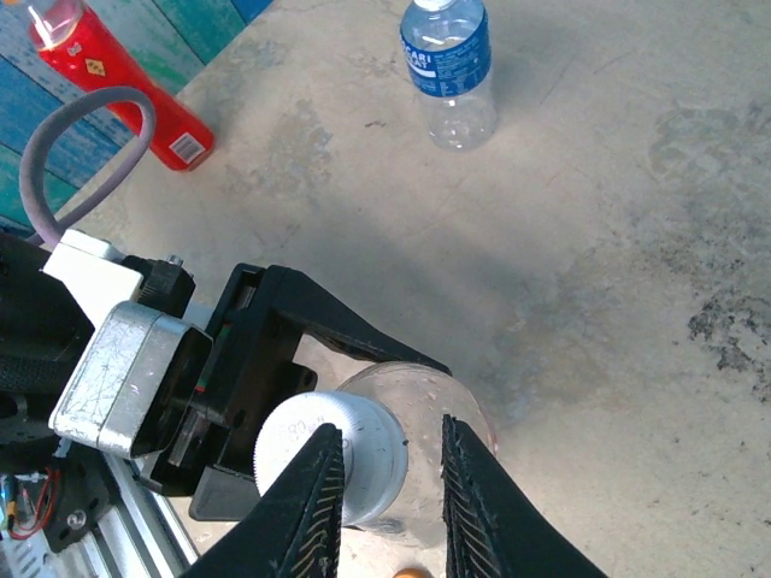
**Packing a shelf left to right in the order shown in the photo, does the slim red bottle at (70, 39) go in after or before the white cap at (374, 434)?
a: after
b: before**
b

**If every pixel's x is replaced by image width minus x, does the white cap at (374, 434) then sit to the right or left of the slim red bottle at (70, 39)?
a: left
b: right**
a

**If the gripper always grabs whichever remaining object is closest to the camera, would it grab the white cap at (374, 434) later than the slim red bottle at (70, 39)?
a: no
b: yes**
a

